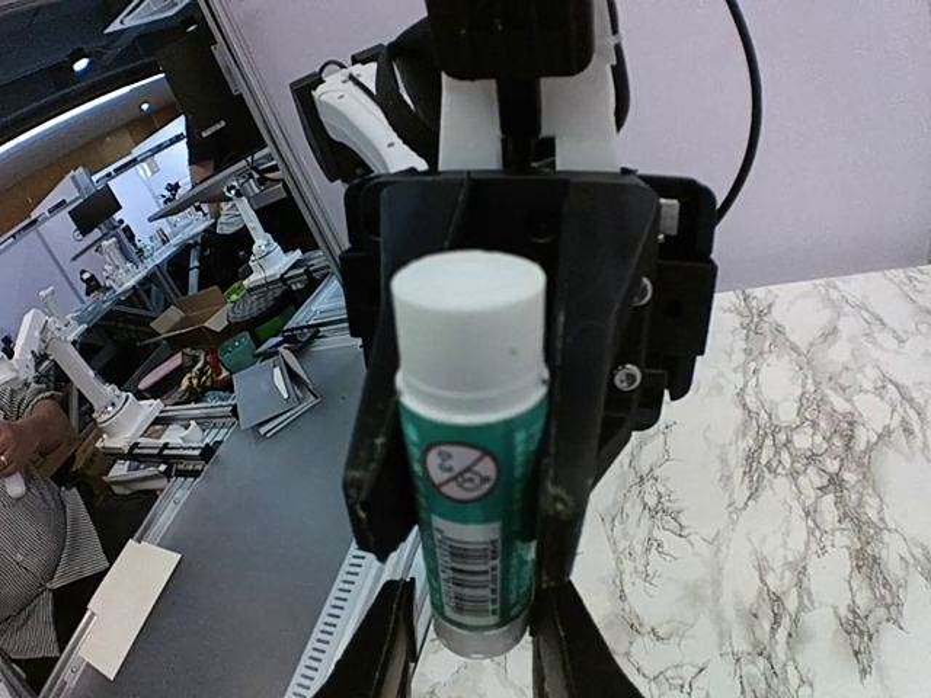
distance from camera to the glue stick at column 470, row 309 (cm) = 5.1
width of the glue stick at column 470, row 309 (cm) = 1.6
